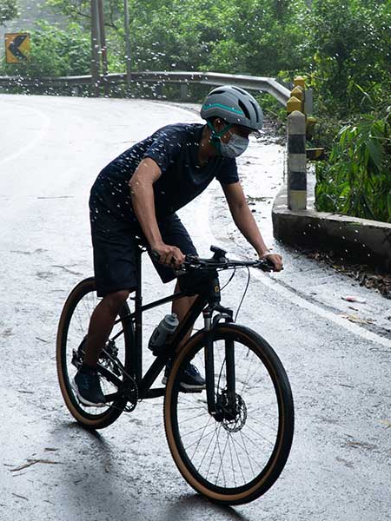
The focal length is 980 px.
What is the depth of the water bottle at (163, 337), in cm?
471.9
